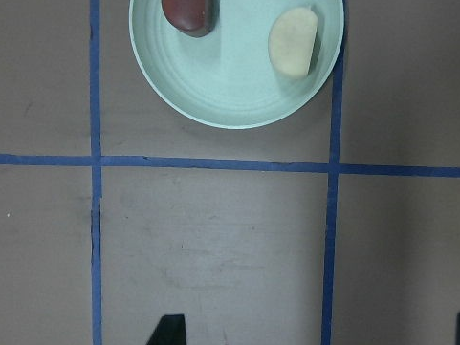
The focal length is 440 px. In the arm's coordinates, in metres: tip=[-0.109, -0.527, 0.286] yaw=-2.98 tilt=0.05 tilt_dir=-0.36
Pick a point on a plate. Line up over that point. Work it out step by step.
Plate: pixel (218, 77)
Where the gripper would land: (307, 198)
Error right in the image ≈ -0.087 m
Error up in the image ≈ 0.122 m
Image right, in the arm's axes = (cos(yaw), sin(yaw)) = (cos(-2.98), sin(-2.98)) = (-0.987, -0.161)
Image up, in the arm's axes = (-sin(yaw), cos(yaw)) = (0.161, -0.987)
Move = error right × image right + error up × image up = -0.087 × (-0.987, -0.161) + 0.122 × (0.161, -0.987) = (0.106, -0.106) m
New position = tip + move = (-0.109, -0.527) + (0.106, -0.106) = (-0.003, -0.633) m
Length of the move = √(0.106² + (-0.106)²) = 0.150 m
Lined up before the move (within 0.02 m)? 0.150 ≥ 0.02, so no
